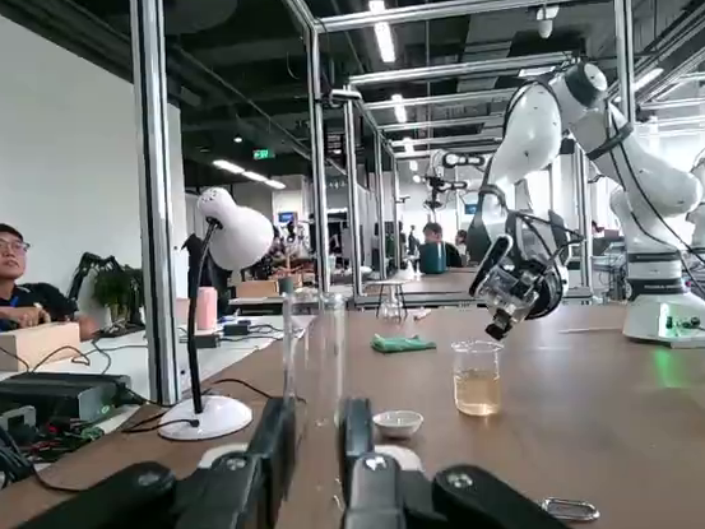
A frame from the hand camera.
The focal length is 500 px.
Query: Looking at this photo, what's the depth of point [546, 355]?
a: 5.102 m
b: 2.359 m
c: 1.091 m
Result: c
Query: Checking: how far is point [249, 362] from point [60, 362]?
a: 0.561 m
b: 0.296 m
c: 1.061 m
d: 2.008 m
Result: a
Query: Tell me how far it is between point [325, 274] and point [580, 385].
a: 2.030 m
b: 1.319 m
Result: b
